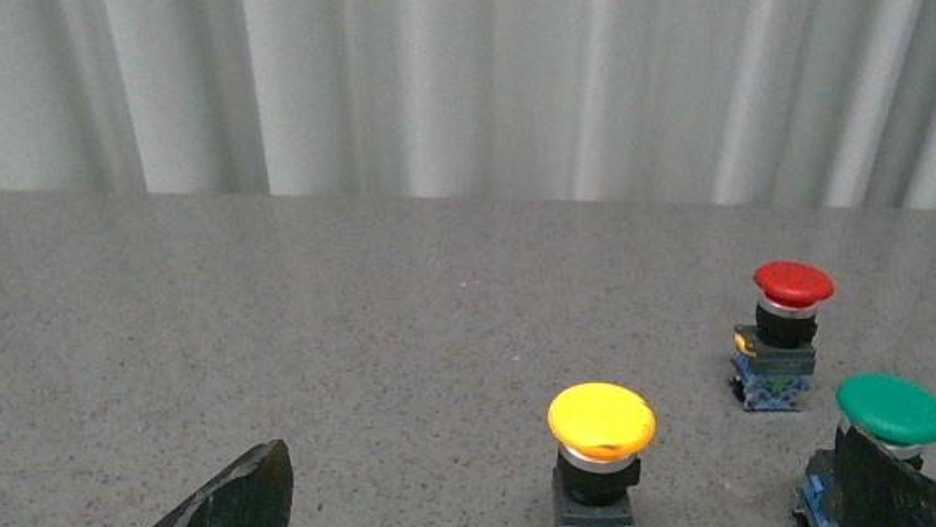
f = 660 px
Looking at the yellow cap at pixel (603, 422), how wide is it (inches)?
1.5 inches
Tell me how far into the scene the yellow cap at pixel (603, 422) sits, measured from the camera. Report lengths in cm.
23.9 centimeters
